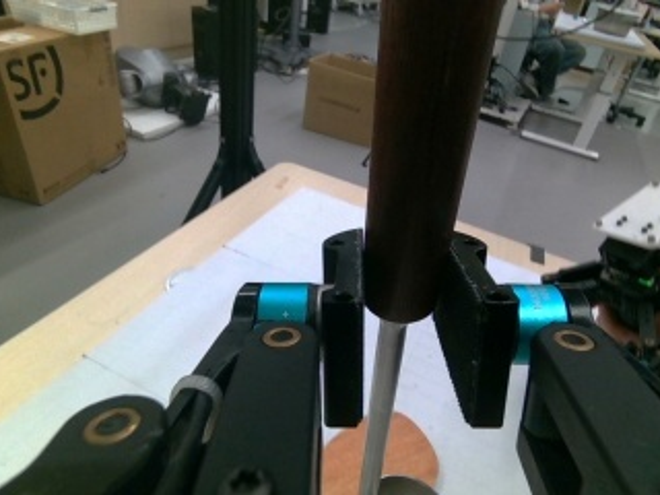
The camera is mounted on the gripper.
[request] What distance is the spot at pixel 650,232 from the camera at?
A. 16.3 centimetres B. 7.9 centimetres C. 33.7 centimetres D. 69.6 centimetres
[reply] C
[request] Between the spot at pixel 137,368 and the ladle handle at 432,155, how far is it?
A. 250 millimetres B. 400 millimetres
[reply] B
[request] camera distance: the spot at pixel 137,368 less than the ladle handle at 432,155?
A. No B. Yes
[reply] A
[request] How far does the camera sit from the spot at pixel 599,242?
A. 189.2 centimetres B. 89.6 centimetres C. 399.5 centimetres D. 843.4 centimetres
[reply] A
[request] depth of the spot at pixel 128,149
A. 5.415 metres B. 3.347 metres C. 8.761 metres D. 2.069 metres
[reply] D
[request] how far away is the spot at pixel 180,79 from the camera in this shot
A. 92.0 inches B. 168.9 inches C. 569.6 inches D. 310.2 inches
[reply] A
